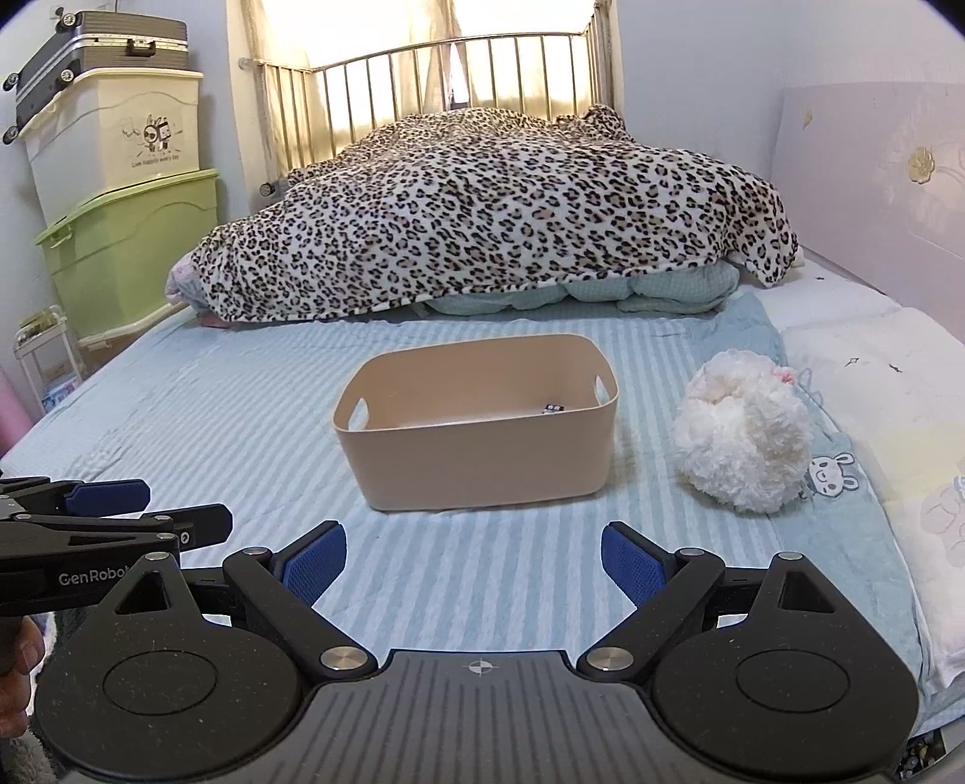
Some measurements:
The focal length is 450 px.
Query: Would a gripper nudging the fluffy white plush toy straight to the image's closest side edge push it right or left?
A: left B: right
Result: B
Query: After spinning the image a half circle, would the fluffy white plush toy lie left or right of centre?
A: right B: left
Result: B
